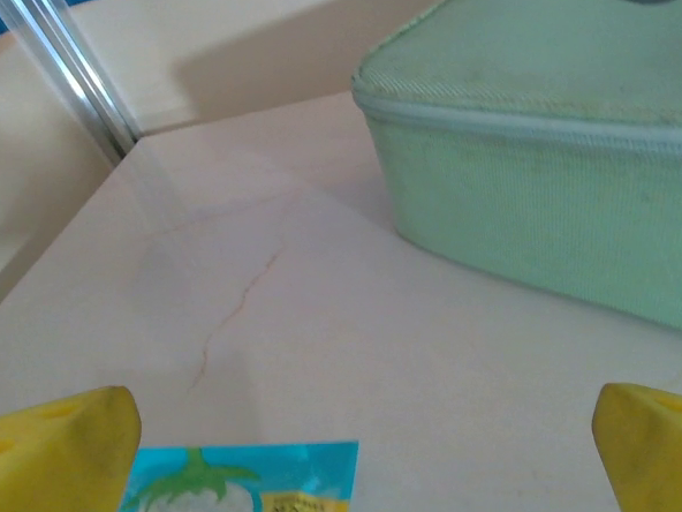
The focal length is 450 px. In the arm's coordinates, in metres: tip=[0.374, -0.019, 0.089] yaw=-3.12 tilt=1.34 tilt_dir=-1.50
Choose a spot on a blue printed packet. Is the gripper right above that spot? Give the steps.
Blue printed packet: at (248, 482)
Spot straight below the gripper: below the image
Offset right in the image ≈ -0.057 m
Offset up in the image ≈ 0.017 m
Image right, in the arm's axes = (cos(yaw), sin(yaw)) = (cos(-3.12), sin(-3.12)) = (-1.000, -0.022)
Image up, in the arm's axes = (-sin(yaw), cos(yaw)) = (0.022, -1.000)
Move = offset right * image right + offset up * image up = -0.057 * (-1.000, -0.022) + 0.017 * (0.022, -1.000) = (0.057, -0.016) m
Goal = tip + move = (0.374, -0.019) + (0.057, -0.016) = (0.431, -0.035) m
Length of the move = sqrt(0.057^2 + (-0.016)^2) = 0.059 m
Lined up (within 0.02 m)? 0.059 >= 0.02, so no
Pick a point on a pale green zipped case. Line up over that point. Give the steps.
Pale green zipped case: at (563, 173)
Spot straight below the gripper: below the image
Offset right in the image ≈ 0.070 m
Offset up in the image ≈ 0.086 m
Image right, in the arm's axes = (cos(yaw), sin(yaw)) = (cos(-3.12), sin(-3.12)) = (-1.000, -0.022)
Image up, in the arm's axes = (-sin(yaw), cos(yaw)) = (0.022, -1.000)
Move = offset right * image right + offset up * image up = 0.070 * (-1.000, -0.022) + 0.086 * (0.022, -1.000) = (-0.068, -0.088) m
Goal = tip + move = (0.374, -0.019) + (-0.068, -0.088) = (0.306, -0.107) m
Length of the move = sqrt((-0.068)^2 + (-0.088)^2) = 0.111 m
Already lined up (within 0.02 m)? 0.111 >= 0.02, so no
